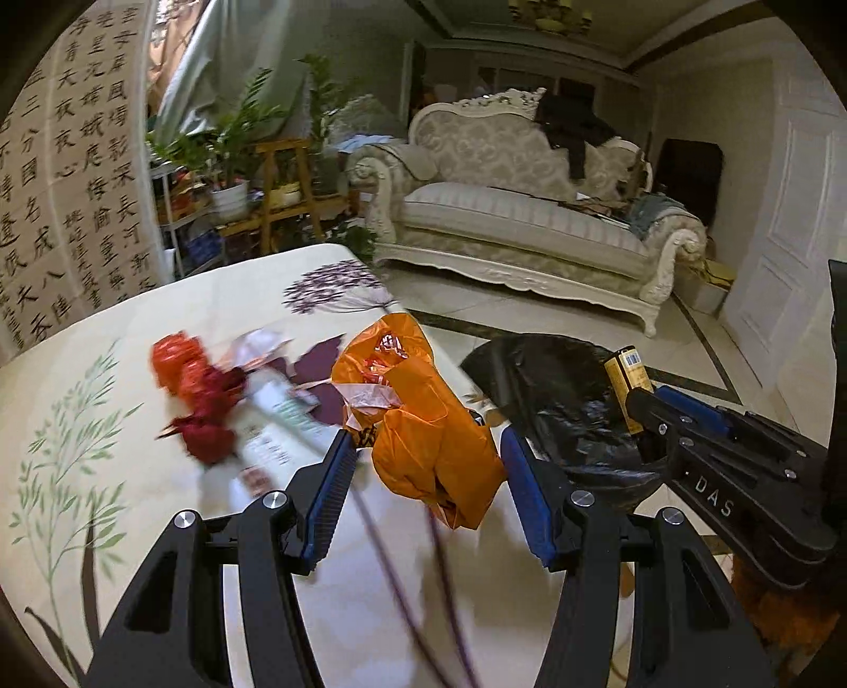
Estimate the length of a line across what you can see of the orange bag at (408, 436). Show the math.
Physical span ~ 3.5 cm
Opposite edges: (373, 461), (460, 402)
Apparent span = sqrt((460 - 373)**2 + (461 - 402)**2) = 105 px
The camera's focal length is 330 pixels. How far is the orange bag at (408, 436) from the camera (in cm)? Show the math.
Distance = focal length * physical span / apparent span = 330 * 3.5 / 105 = 11.0 cm
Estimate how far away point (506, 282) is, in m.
1.570
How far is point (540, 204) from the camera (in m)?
1.406
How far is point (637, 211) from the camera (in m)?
1.395
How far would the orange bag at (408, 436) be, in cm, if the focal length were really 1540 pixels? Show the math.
Distance = focal length * physical span / apparent span = 1540 * 3.5 / 105 = 51.3 cm
